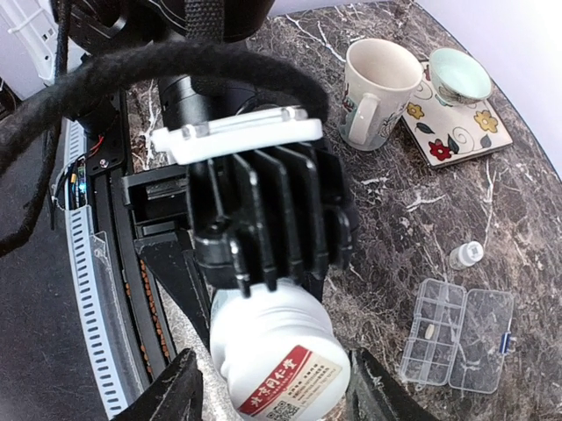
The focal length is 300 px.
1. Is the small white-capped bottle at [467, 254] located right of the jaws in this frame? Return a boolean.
true
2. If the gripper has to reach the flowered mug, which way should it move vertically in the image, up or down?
up
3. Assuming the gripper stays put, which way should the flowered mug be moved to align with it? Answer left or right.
left
